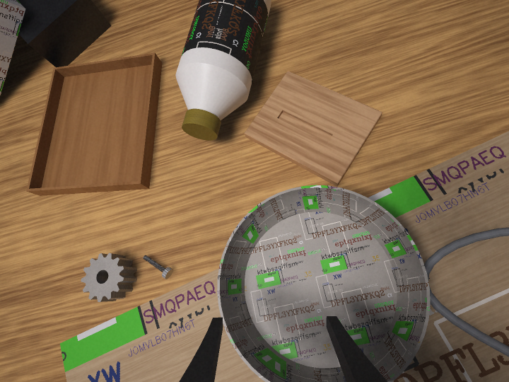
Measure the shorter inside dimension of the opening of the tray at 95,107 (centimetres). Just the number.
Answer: 11.3
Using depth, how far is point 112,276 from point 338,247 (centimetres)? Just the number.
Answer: 17.9
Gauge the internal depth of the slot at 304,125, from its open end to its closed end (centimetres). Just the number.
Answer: 0.3
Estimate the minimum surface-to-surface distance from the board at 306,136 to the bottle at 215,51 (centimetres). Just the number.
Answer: 1.5
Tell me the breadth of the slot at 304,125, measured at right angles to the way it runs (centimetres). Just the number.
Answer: 0.9
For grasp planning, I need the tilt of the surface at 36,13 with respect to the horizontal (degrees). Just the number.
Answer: 0
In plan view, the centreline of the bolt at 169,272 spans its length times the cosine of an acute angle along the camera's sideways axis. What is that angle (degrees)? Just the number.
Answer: 31
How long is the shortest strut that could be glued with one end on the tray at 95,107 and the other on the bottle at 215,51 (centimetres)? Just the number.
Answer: 3.9
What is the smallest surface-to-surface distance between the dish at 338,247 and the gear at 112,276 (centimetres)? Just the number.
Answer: 8.5
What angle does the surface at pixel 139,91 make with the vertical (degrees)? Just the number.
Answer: 90
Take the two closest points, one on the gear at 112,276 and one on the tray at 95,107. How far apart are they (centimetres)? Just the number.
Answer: 6.0
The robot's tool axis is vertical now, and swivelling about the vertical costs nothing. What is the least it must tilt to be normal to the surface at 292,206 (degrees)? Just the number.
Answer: 72
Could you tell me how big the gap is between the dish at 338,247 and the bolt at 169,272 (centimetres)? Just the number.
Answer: 5.5
